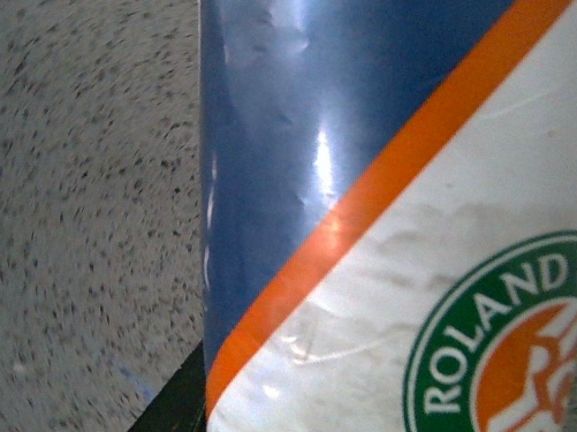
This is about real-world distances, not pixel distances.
I'm wondering how far the spot at pixel <50, 43> is from the spot at pixel <190, 407>. Use a full sentence.
Answer: The spot at pixel <50, 43> lies at a distance from the spot at pixel <190, 407> of about 0.130 metres.
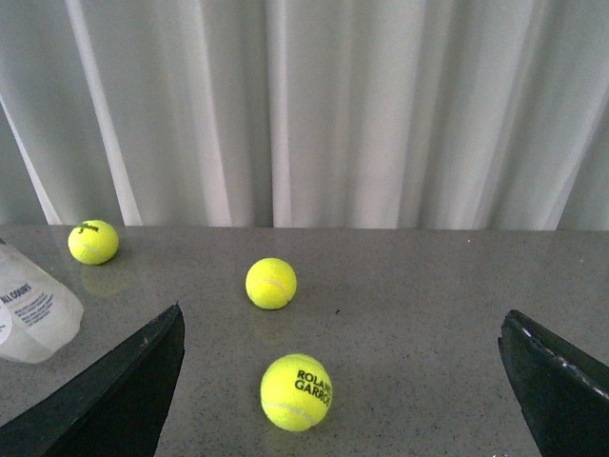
I'm wondering how far the spot at pixel <243, 377> is from the spot at pixel <266, 439>. Use a full sentence.
Answer: The spot at pixel <243, 377> lies at a distance from the spot at pixel <266, 439> of about 0.079 metres.
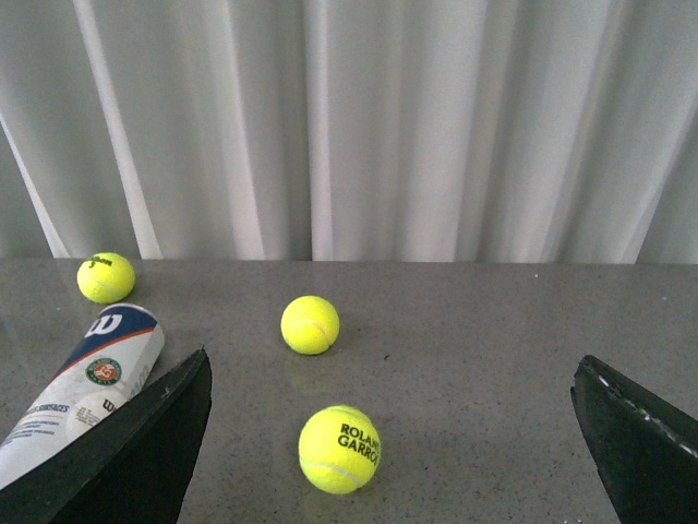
I'm wondering how far the spot at pixel <20, 35> is from the spot at pixel <538, 466>. Use a full sentence.
Answer: The spot at pixel <20, 35> lies at a distance from the spot at pixel <538, 466> of about 0.772 metres.
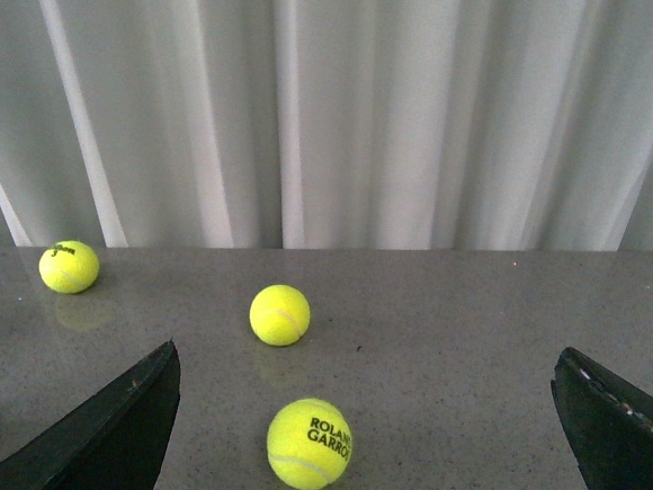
I'm wondering how far the spot at pixel <141, 151> is from the spot at pixel <535, 238>. Use a full sentence.
Answer: The spot at pixel <141, 151> lies at a distance from the spot at pixel <535, 238> of about 0.633 metres.
